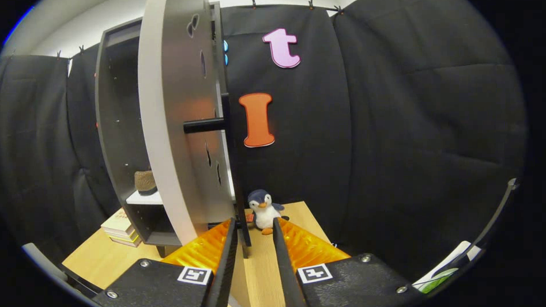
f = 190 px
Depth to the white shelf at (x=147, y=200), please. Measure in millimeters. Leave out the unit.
450
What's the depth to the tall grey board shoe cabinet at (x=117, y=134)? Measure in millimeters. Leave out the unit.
439
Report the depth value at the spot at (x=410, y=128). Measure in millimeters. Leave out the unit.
622
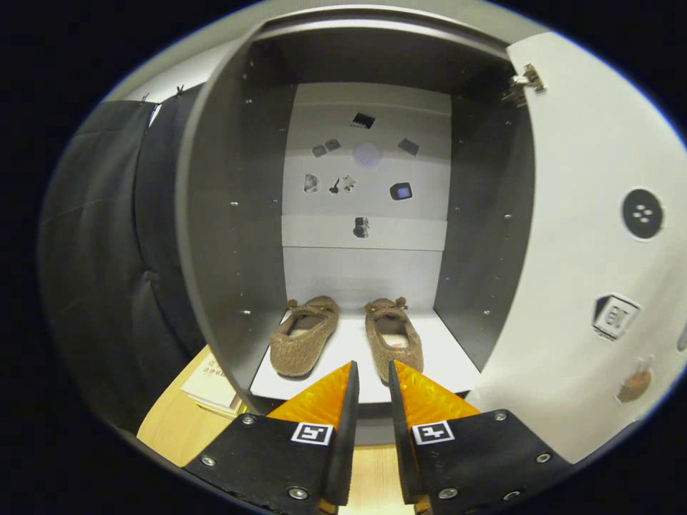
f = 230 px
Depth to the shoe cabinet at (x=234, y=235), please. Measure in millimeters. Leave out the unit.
276
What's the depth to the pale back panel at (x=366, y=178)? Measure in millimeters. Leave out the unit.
454
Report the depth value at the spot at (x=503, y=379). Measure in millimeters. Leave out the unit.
196
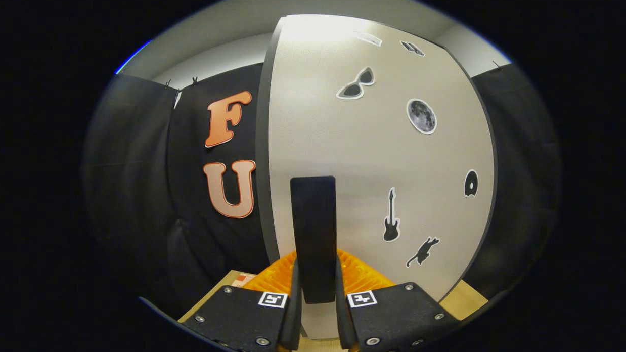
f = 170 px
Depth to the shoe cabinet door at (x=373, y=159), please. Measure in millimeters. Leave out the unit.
151
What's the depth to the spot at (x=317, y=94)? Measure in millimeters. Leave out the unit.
146
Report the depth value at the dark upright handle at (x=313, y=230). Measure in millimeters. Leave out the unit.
117
